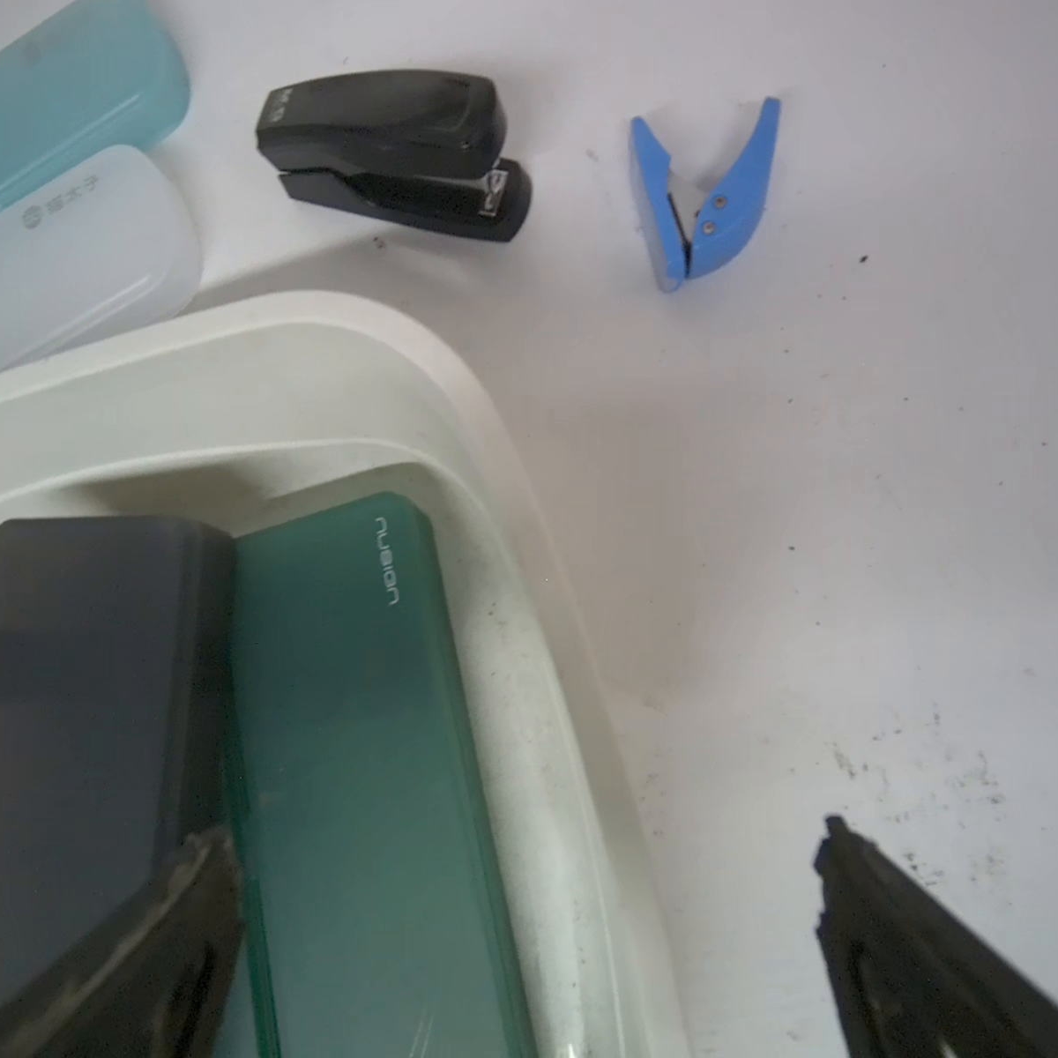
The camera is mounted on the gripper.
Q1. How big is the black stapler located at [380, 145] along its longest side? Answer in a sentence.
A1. The longest side of the black stapler located at [380, 145] is approximately 10.0cm.

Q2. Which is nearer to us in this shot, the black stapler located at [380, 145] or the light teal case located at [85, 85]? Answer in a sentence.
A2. In the depth comparison of the black stapler located at [380, 145] and the light teal case located at [85, 85], the closer one is the black stapler.

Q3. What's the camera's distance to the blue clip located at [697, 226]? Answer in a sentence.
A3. In this image, the depth of the blue clip located at [697, 226] is roughly 20.1cm.

